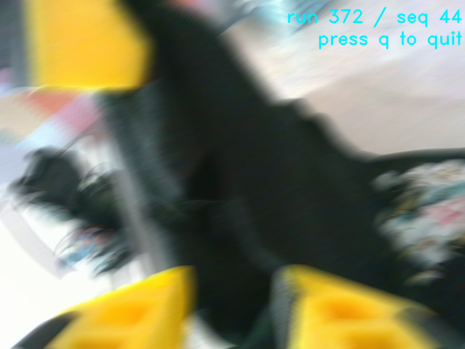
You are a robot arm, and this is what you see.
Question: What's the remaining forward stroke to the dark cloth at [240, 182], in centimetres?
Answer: approx. 1.7 centimetres

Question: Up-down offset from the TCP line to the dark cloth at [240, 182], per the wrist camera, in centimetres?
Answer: up: 2.8 centimetres

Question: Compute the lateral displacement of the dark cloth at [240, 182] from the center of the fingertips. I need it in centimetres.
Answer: right: 0.2 centimetres

